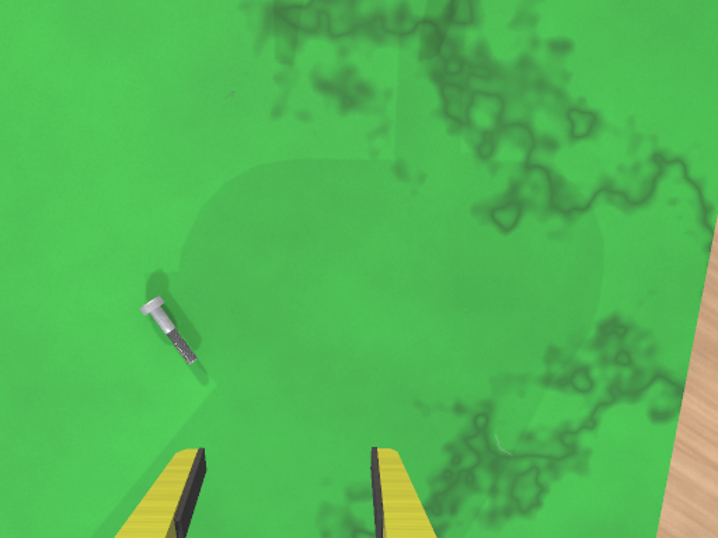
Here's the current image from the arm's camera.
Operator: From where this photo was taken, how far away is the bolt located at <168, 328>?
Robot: 17.5 cm
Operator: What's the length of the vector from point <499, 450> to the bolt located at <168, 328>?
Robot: 12.9 cm
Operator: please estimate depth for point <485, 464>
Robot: 19.9 cm
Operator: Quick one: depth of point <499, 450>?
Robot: 19.9 cm
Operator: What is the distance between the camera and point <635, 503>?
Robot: 20.8 cm
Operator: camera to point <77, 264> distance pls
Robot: 17.5 cm
